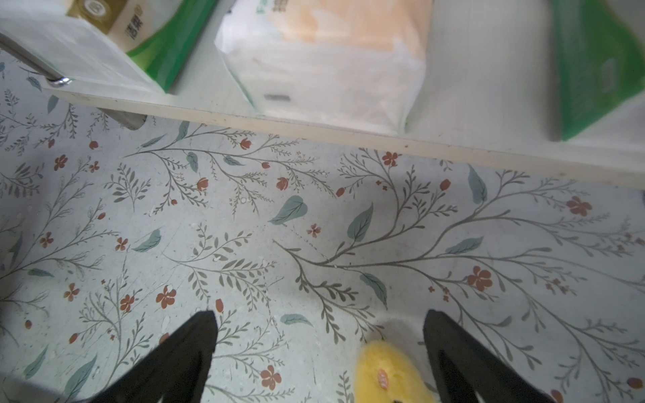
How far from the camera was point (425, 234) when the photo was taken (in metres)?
0.18

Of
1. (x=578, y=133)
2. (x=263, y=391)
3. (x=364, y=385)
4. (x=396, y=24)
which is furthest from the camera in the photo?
(x=263, y=391)

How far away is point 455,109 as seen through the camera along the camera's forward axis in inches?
5.15

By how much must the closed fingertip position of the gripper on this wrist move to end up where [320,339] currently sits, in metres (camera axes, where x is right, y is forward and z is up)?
(0.000, 0.070, -0.046)

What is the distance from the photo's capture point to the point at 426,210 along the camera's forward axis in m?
0.18

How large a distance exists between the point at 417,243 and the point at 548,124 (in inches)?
3.95

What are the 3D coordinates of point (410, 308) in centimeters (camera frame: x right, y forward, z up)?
(6.6, 16.4, -7.5)

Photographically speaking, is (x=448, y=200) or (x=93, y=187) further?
(x=93, y=187)

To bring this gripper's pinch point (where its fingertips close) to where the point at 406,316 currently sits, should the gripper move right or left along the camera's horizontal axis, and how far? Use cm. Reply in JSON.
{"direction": "right", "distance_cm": 6.3}

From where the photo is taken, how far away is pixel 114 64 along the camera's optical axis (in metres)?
0.14

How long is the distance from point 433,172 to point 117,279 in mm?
288

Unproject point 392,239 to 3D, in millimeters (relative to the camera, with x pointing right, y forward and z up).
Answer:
(58, 179, -31)

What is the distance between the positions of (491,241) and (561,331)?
0.209 feet

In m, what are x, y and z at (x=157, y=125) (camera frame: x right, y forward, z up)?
(-0.175, 0.243, 0.072)

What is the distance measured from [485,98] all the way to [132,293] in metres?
0.29

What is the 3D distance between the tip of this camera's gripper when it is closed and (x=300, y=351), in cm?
9.0

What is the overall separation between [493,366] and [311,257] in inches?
5.05

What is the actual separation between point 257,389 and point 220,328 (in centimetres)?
4.9

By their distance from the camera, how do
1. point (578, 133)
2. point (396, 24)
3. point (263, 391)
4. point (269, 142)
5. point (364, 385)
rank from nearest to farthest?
point (396, 24), point (578, 133), point (364, 385), point (263, 391), point (269, 142)

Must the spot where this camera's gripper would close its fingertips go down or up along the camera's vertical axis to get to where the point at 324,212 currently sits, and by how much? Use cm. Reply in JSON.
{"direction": "up", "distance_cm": 3.9}

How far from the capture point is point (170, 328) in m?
0.18

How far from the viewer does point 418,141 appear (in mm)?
129

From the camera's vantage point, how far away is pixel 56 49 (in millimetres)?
141

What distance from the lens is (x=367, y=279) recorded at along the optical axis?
0.17 meters

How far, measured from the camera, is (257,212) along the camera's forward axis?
200mm

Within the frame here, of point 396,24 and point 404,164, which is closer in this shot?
point 396,24

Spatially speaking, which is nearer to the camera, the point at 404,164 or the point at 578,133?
the point at 578,133
